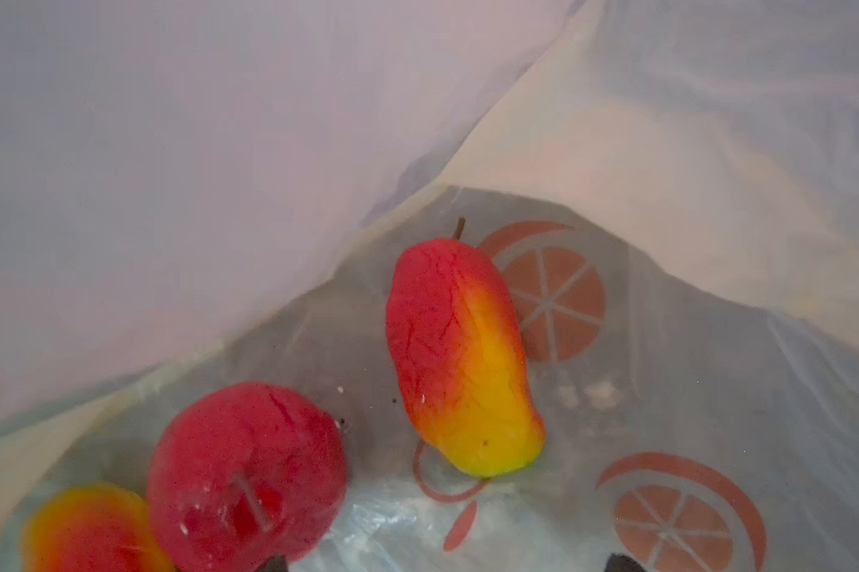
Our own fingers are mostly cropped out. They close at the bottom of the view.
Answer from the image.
Q: How far sideways must you move the gripper to be aligned with the round red bumpy toy fruit at (242, 479) (meters)? Use signs: + is right.
A: -0.07
Q: How far should the end effector advance along its axis to be level with the long red-yellow fruit at (461, 365) (meters)?
A: 0.06
Q: up/down in my cam frame to face the long red-yellow fruit at (461, 365)
A: up
Q: how far do the fingers have to go forward to get to the round red bumpy toy fruit at (242, 479)
In meters, please.
A: 0.04
